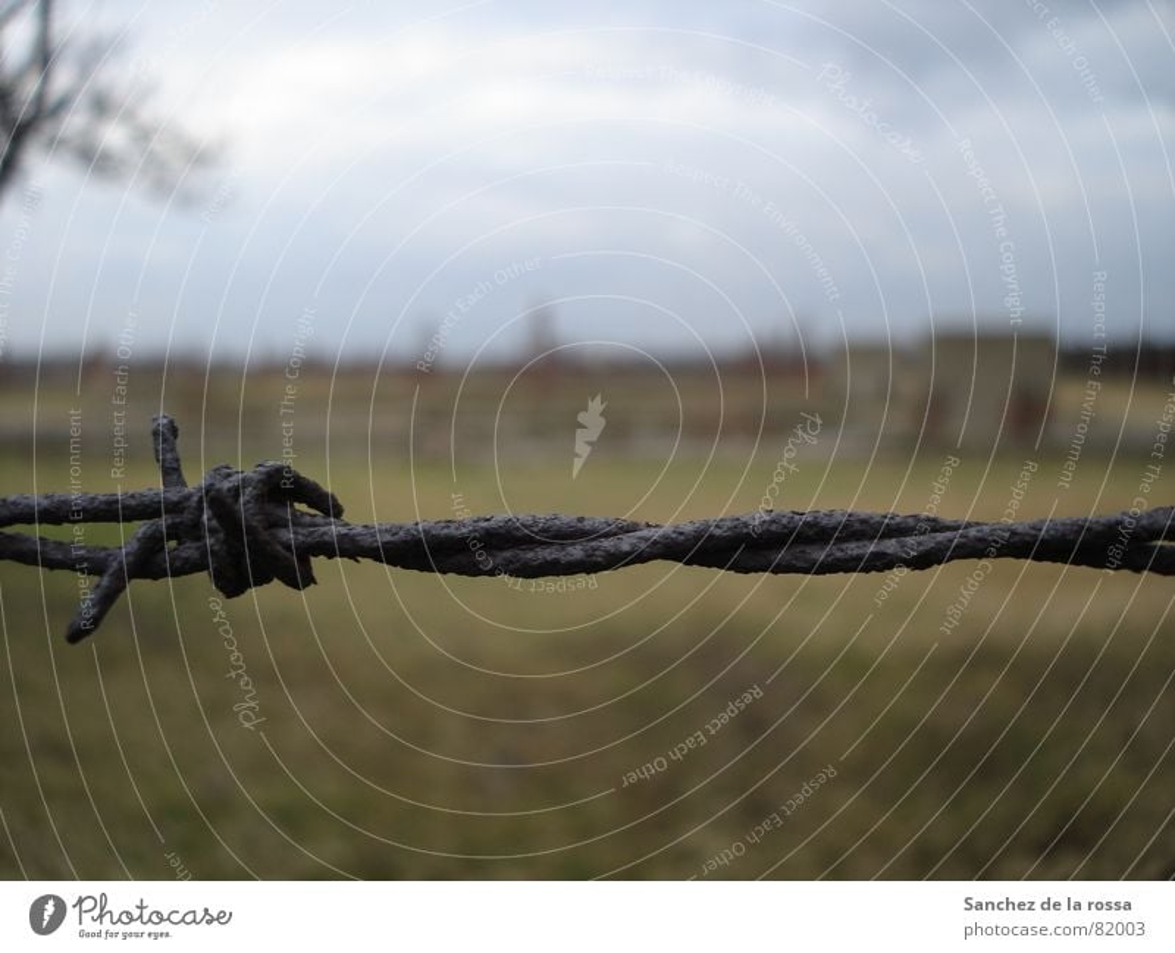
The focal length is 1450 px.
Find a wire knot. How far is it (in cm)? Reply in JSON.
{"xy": [213, 530], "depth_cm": 13.3}
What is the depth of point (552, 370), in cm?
18.9
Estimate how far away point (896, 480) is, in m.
0.198
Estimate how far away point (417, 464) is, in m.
0.197
